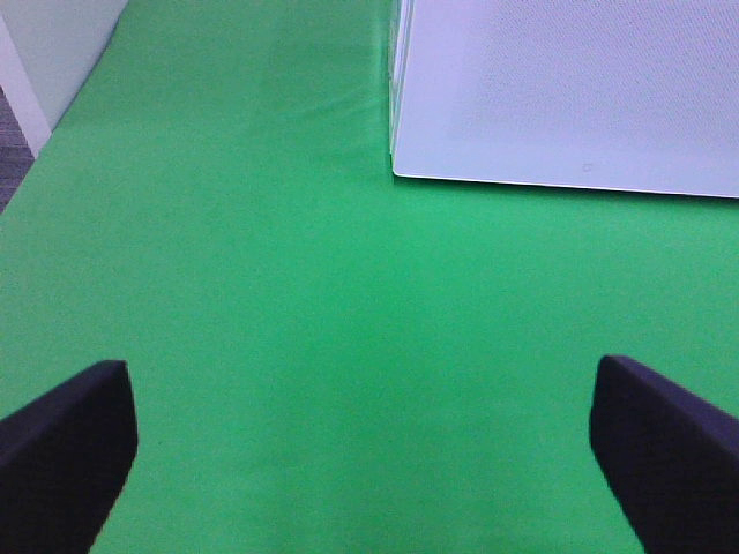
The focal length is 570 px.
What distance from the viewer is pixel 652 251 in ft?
1.713

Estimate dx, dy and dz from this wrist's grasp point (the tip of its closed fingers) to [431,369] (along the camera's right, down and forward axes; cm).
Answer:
(4.8, 5.7, 31.0)

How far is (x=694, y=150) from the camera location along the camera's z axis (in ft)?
1.723

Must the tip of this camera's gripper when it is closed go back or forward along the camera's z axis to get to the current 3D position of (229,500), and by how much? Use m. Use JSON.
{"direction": "forward", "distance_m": 0.240}

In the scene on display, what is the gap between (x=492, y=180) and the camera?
55.9 centimetres

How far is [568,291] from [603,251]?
64mm

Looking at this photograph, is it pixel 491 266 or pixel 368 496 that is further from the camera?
pixel 491 266

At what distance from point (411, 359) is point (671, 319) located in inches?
8.70

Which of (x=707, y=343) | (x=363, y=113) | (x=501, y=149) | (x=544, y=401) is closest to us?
(x=544, y=401)

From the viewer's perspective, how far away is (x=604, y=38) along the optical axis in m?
0.449

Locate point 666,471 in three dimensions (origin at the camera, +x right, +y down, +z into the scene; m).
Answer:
(0.051, 0.037, 0.098)

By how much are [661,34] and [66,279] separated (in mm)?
509

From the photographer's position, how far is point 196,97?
2.111ft

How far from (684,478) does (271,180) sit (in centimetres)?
50.0

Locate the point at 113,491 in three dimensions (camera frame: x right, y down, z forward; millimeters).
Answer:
(-49, 46, 112)

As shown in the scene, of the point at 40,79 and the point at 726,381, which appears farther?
the point at 40,79

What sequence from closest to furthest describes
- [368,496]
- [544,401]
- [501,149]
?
[368,496]
[544,401]
[501,149]

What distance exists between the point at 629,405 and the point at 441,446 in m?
0.303

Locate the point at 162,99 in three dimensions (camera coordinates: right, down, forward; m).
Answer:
(-0.228, -0.169, 0.637)

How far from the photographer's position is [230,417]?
1.302 ft

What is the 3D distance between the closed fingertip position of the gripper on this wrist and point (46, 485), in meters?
0.059

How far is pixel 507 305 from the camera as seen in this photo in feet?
1.555

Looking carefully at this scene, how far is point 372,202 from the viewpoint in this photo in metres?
0.546

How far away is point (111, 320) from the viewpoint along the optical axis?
1.456 ft

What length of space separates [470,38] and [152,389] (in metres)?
0.355

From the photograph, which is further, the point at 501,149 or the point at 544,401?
the point at 501,149

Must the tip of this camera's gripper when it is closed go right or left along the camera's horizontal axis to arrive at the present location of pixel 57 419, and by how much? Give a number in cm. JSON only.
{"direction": "left", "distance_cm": 5.0}
